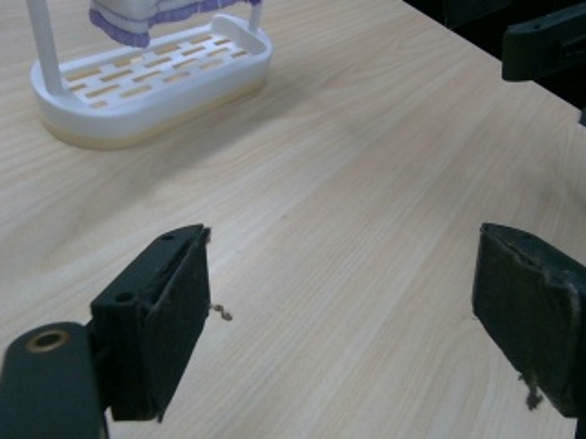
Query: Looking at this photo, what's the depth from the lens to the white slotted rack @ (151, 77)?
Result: 10.2 inches
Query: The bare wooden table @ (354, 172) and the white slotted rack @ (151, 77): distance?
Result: 5.8 inches
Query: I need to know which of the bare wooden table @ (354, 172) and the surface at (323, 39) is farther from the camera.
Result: the surface at (323, 39)
